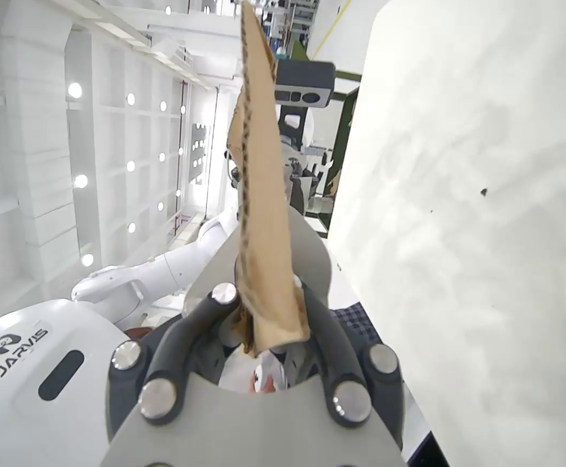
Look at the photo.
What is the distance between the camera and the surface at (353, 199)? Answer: Estimated at 61.2 cm.
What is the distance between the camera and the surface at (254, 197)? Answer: Estimated at 7.4 cm.
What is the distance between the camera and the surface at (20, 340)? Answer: Estimated at 28.4 cm.
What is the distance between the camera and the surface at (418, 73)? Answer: Estimated at 38.8 cm.
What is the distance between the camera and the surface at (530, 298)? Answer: Estimated at 20.3 cm.
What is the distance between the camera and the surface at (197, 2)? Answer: Estimated at 508.1 cm.
